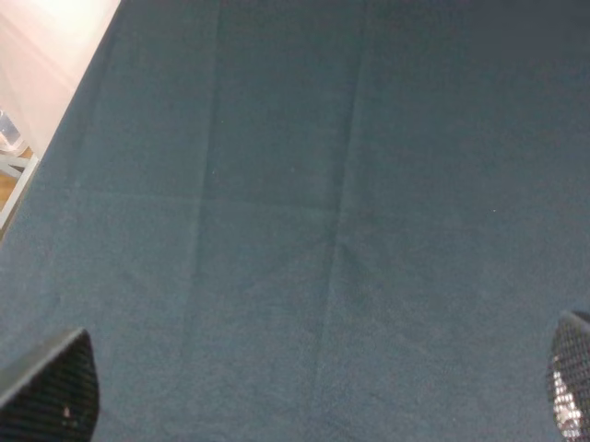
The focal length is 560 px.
Question: What's the z-distance of pixel (474, 217) from the camera?
A. 715 mm
B. 397 mm
Answer: B

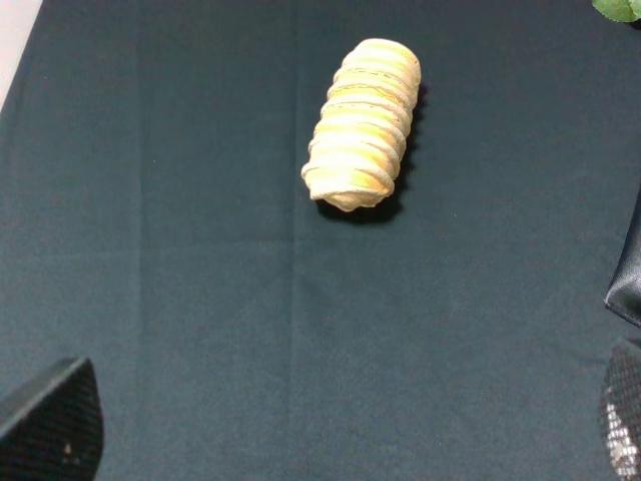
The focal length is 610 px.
Question: What's the z-distance of pixel (374, 249) from the camera?
A. 397 mm
B. 819 mm
Answer: A

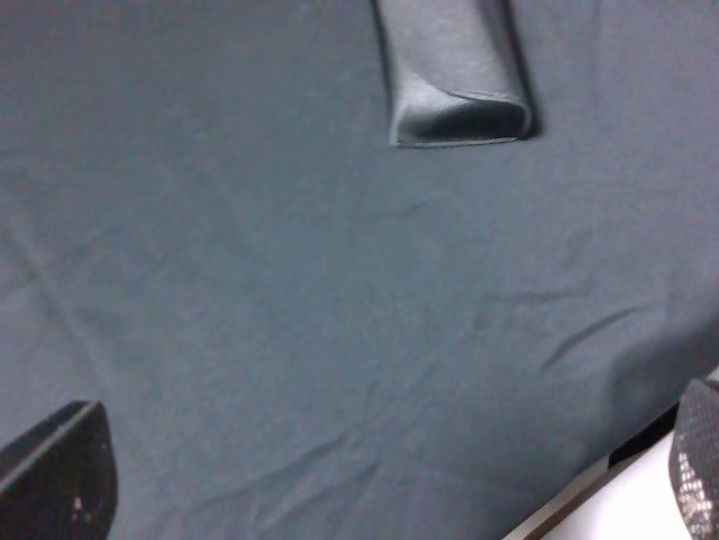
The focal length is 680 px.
Question: What's the z-distance of pixel (631, 451) from the camera?
A. 586 mm
B. 337 mm
C. 193 mm
Answer: B

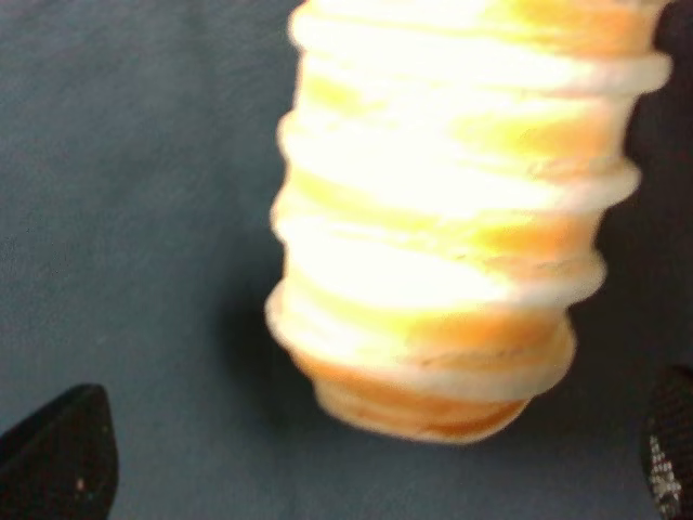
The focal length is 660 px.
Question: What's the z-distance of pixel (599, 418) from the camera?
A. 346 mm
B. 1446 mm
C. 169 mm
D. 707 mm
Answer: C

